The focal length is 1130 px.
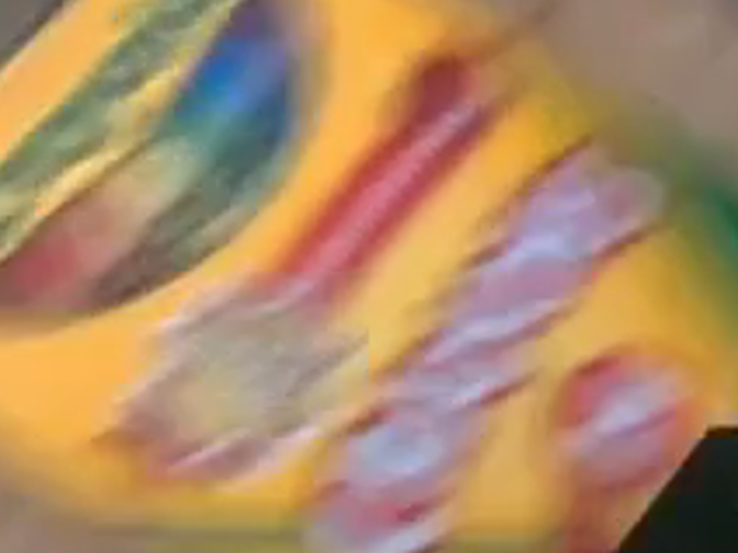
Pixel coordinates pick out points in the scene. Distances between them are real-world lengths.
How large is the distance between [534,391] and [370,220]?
1.09 inches

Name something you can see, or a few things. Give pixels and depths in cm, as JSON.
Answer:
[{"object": "yellow-and-green crayon box", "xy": [283, 269], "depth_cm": 13.3}]

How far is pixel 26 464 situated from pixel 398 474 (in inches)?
1.49

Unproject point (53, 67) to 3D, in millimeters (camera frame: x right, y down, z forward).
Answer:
(-35, -24, 144)

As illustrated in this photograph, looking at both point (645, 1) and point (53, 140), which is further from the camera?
point (645, 1)

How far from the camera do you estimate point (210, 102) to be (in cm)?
14.1

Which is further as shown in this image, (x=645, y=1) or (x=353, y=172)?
(x=645, y=1)

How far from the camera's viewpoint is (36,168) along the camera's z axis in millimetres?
139

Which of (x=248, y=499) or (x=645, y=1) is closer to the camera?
(x=248, y=499)

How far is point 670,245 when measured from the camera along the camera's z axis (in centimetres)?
13.1

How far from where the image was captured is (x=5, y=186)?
13.8 centimetres

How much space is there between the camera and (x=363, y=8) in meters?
0.14

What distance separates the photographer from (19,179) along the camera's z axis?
0.14m

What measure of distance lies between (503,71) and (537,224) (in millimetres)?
21

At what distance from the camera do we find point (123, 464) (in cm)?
12.6

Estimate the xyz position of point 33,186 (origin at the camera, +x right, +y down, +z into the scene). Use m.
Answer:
(-0.036, -0.010, 0.138)

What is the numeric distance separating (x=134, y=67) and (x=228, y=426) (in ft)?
0.15

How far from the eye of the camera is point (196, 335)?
131 mm
